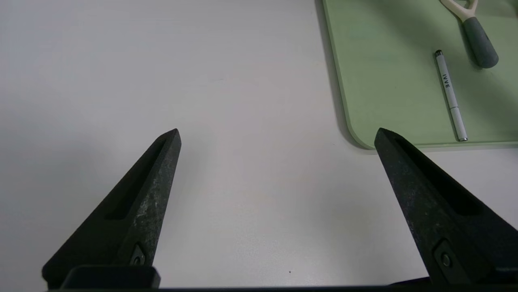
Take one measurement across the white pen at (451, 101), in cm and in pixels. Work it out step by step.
Physical span: about 13.5 cm
Endpoints: (437, 50), (463, 141)
Apparent span = sqrt((463 - 437)^2 + (141 - 50)^2) = 95 px
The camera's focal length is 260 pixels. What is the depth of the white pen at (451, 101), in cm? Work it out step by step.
Distance from the camera = focal length * physical span / apparent span = 260 * 13.5 / 95 = 36.9 cm
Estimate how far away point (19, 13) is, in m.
0.272
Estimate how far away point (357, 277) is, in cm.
26.9
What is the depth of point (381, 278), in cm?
27.4
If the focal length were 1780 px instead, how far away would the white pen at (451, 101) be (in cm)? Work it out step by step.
Distance from the camera = focal length * physical span / apparent span = 1780 * 13.5 / 95 = 252.9 cm
